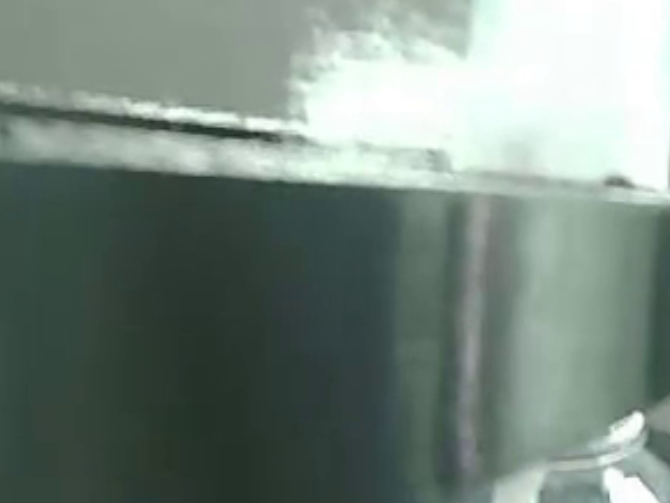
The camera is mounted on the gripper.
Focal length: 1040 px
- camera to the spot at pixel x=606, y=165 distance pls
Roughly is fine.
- Close to 9 cm.
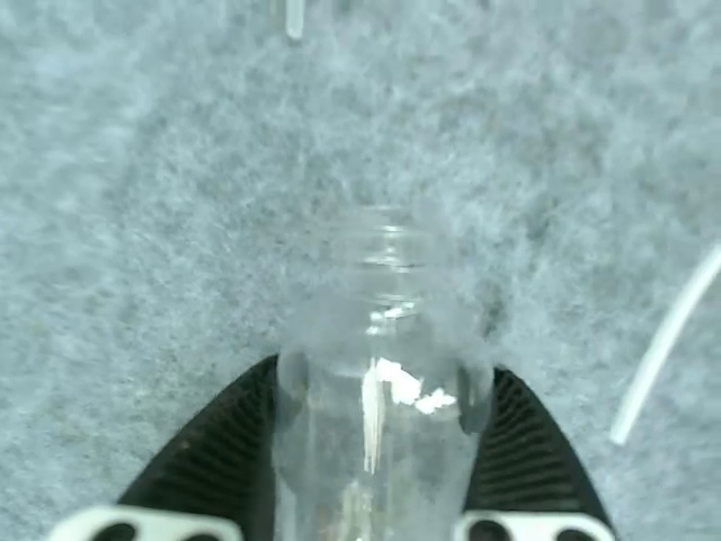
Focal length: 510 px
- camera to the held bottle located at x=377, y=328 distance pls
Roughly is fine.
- Close to 11 cm.
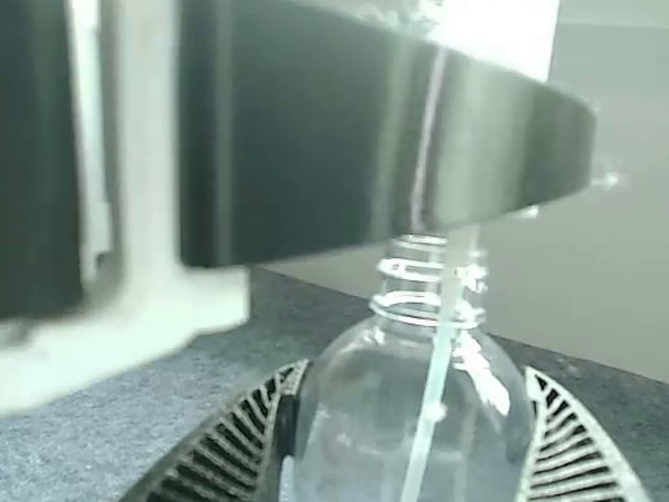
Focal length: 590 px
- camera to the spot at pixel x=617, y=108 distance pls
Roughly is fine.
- Close to 39 cm.
